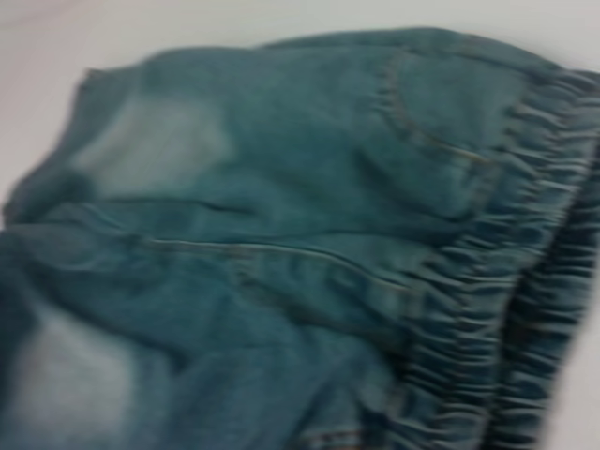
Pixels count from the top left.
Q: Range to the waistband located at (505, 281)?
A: Approximately 10.0 inches
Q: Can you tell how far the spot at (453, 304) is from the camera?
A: Approximately 10.4 inches
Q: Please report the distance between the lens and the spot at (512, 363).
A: Approximately 10.2 inches
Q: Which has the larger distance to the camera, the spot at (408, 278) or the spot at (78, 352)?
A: The spot at (78, 352)
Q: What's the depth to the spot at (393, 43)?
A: Approximately 13.4 inches
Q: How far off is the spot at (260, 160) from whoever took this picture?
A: Approximately 15.2 inches
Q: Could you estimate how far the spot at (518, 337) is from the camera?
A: Approximately 10.2 inches
